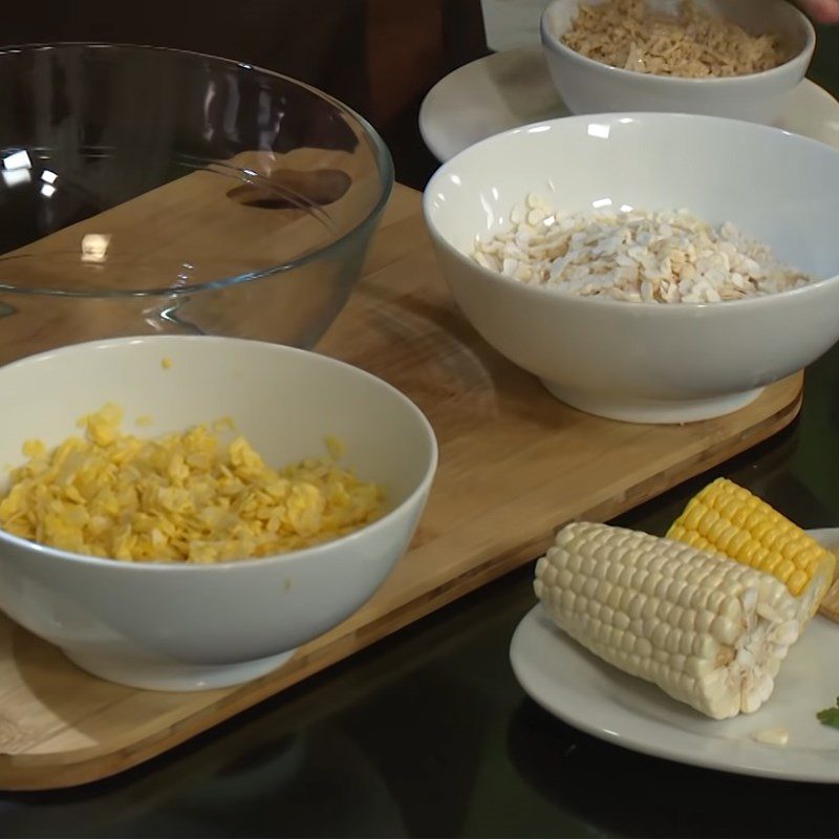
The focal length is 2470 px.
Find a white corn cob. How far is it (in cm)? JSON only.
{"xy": [670, 615], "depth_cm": 94.8}
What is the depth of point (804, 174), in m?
1.255
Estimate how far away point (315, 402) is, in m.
1.048
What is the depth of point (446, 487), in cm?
110.7
